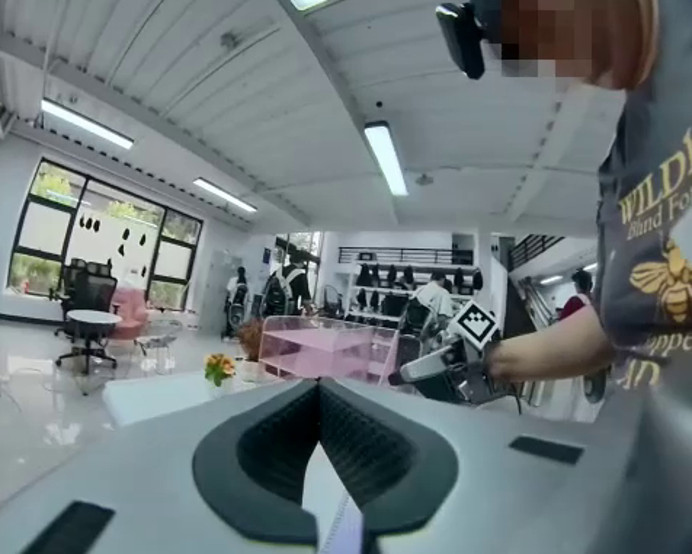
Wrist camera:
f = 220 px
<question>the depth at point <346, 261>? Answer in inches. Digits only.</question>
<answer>214.9</answer>
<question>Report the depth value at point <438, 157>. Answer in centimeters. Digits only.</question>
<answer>232.5</answer>
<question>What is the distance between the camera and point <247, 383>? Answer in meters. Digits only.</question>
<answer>0.716</answer>
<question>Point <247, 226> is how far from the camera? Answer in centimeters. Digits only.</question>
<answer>509.4</answer>
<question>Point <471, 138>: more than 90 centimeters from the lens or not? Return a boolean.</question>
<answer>true</answer>
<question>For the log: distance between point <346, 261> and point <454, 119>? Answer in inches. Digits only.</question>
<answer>157.9</answer>
